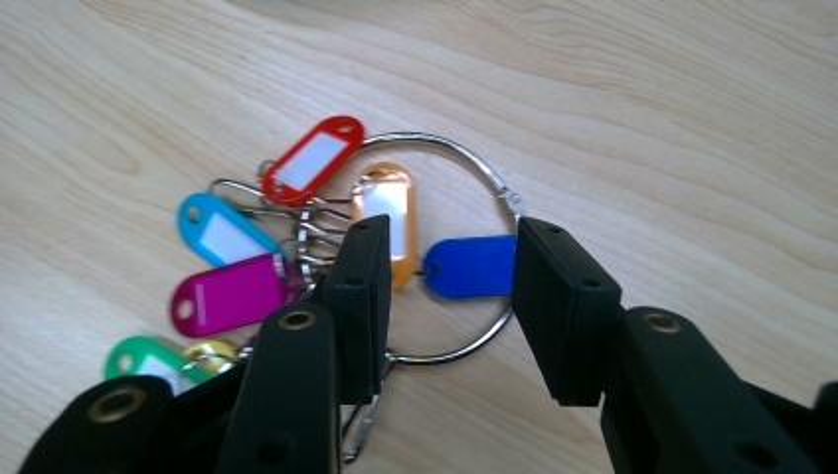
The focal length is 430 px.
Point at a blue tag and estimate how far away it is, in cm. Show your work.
Pixel: (467, 267)
Endpoints: (468, 239), (472, 297)
Apparent size = √((472 − 468)² + (297 − 239)²) = 58 px
True size ≈ 2.1 cm
Depth = focal length × true size / apparent size = 430 × 2.1 / 58 = 15.6 cm
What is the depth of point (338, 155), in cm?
15.9
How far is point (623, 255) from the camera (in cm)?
17.2
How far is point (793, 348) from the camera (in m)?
0.169
